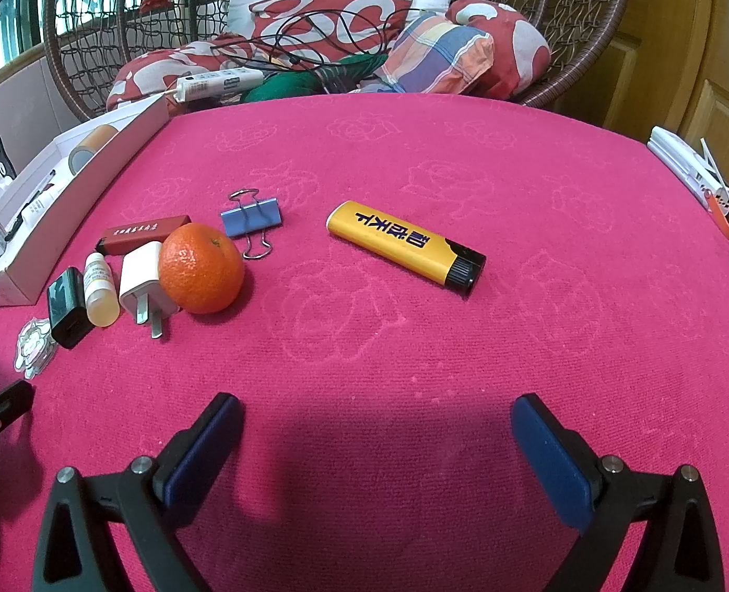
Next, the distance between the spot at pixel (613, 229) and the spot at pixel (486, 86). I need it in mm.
227mm
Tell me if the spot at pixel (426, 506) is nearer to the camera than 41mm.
no
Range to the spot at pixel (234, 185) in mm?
205mm
